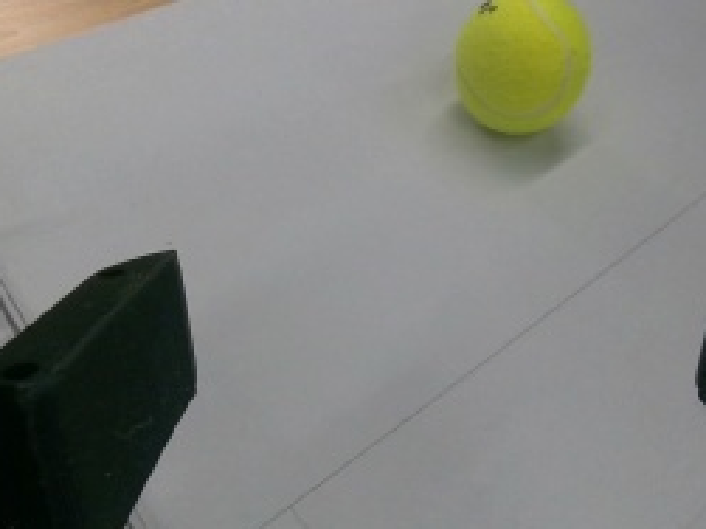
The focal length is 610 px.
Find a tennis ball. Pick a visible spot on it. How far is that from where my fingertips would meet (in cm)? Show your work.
Where the fingertips would meet: pixel (435, 311), depth ≈ 10.8 cm
Tennis ball: pixel (524, 35), depth ≈ 27.1 cm
Ahead = object depth − fingertip depth = 27.1 − 10.8 = 16.3 cm
Right of the fingertips ≈ 4.7 cm
Down from the fingertips ≈ -13.0 cm
Straight-line distance = √(ahead² + right² + down²) = √(16.3² + 4.7² + (-13.0)²) = 21.4 cm
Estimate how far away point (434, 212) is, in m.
0.284
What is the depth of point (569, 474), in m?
0.217
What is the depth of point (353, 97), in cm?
32.7
